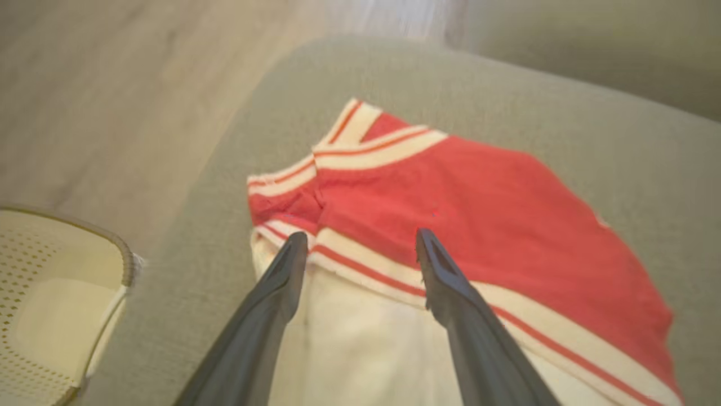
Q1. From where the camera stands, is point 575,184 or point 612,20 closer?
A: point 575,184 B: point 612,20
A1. A: point 575,184

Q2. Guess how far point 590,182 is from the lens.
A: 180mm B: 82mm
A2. A: 180mm

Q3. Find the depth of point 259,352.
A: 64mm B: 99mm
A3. A: 64mm

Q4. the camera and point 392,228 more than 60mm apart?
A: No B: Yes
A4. B: Yes

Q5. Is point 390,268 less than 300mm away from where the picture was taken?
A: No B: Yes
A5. B: Yes

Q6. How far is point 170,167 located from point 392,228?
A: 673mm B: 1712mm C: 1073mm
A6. A: 673mm

